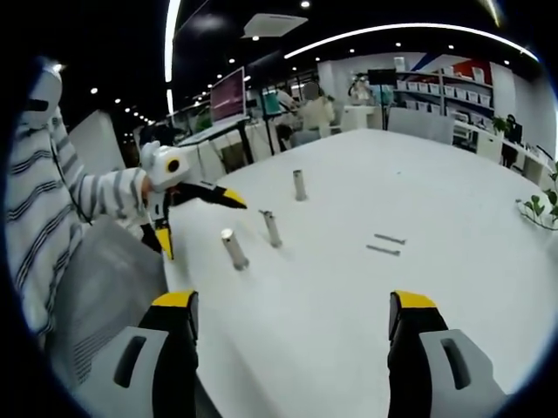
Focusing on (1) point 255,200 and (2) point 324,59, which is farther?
(2) point 324,59

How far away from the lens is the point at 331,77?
14.543ft

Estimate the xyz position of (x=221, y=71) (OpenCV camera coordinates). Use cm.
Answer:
(-177.5, -374.6, 360.7)

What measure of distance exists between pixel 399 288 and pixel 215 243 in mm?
309

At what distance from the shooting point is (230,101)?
705 millimetres

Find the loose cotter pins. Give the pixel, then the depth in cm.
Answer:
(384, 250), 24.2 cm

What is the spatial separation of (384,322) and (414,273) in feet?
0.279

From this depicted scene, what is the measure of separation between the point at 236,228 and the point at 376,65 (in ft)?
18.814

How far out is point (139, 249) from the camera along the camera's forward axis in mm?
277

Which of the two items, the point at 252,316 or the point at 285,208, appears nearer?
the point at 252,316

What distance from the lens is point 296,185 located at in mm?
384

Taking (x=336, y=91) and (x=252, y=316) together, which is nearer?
(x=252, y=316)

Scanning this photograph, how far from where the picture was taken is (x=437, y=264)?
193mm

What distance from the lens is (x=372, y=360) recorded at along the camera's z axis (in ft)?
0.408

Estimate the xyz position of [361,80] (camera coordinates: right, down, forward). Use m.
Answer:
(1.895, -3.430, 3.606)

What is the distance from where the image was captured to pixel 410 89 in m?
3.237

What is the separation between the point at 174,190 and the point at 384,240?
36.6 cm

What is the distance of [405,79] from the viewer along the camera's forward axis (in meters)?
3.166
